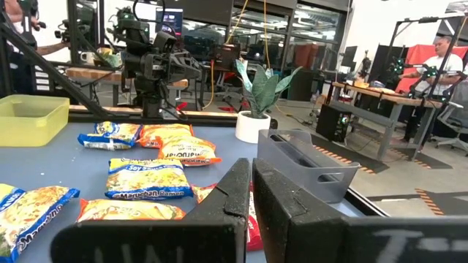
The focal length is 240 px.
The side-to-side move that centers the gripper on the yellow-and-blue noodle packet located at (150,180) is 14.1 centimetres left.
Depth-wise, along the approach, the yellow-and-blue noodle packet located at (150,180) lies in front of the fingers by 23.0 centimetres.
